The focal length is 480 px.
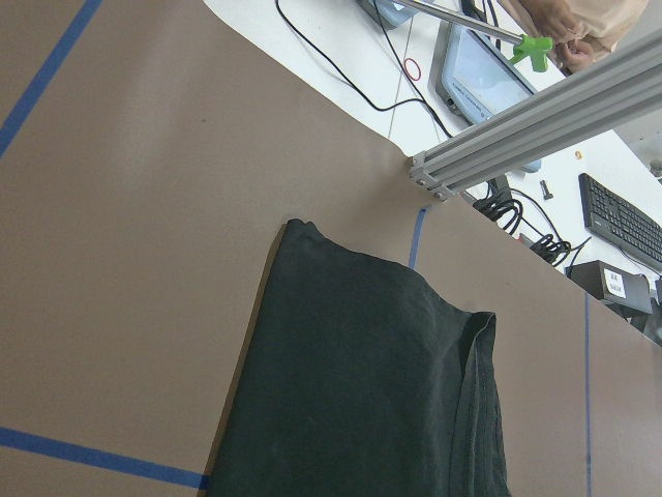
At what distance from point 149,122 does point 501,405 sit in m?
0.51

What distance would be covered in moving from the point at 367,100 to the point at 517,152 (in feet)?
1.01

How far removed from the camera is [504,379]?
617mm

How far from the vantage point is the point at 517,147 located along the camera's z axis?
0.51m

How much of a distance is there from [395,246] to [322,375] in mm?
180

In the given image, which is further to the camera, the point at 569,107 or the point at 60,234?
the point at 569,107

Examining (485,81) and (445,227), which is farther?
(485,81)

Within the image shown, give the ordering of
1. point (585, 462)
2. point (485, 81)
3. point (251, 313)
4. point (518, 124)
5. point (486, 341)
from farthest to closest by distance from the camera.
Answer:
1. point (485, 81)
2. point (585, 462)
3. point (486, 341)
4. point (518, 124)
5. point (251, 313)

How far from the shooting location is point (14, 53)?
355mm

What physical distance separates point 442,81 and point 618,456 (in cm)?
67.7

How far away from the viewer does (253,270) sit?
43.3 cm

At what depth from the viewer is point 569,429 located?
679 mm

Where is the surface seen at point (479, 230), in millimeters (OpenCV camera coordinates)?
(204, -29, 663)

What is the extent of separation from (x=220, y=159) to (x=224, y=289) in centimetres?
12.0

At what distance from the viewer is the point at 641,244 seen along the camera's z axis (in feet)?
4.09

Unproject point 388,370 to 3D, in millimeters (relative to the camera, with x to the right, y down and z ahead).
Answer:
(59, 123, 498)

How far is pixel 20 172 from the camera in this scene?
33.8 cm

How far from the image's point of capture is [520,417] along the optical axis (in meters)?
0.62

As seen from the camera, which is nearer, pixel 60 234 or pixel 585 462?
pixel 60 234

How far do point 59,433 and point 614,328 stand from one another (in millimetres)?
858

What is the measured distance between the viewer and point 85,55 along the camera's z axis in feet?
1.27

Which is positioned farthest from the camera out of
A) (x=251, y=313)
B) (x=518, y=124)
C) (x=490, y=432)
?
(x=490, y=432)

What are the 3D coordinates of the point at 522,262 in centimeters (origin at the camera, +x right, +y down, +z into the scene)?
(28.3, 1.7, 71.2)
